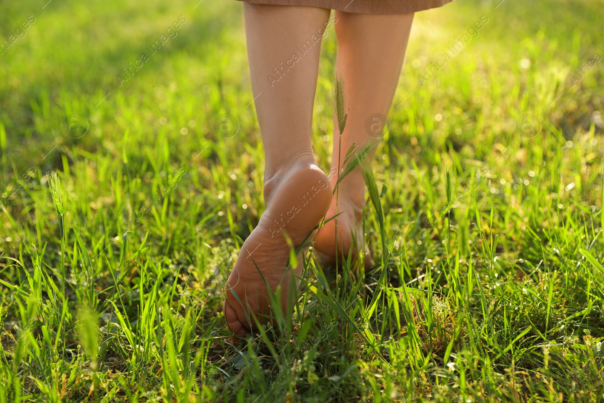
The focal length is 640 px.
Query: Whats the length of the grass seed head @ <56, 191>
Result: My estimate is 5.5 centimeters.
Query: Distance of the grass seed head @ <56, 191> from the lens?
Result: 79.4 centimeters or so.
